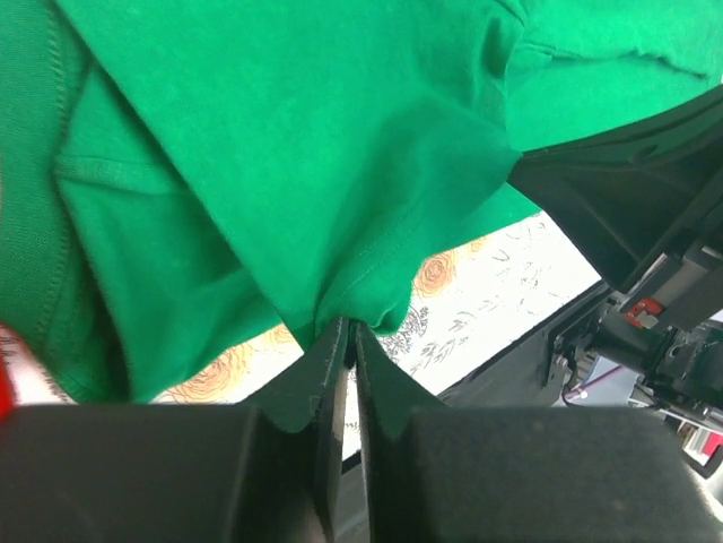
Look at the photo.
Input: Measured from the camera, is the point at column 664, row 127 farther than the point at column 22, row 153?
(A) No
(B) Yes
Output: (B)
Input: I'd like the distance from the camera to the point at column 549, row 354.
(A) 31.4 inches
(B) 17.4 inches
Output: (B)
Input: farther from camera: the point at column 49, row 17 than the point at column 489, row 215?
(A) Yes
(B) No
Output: (B)
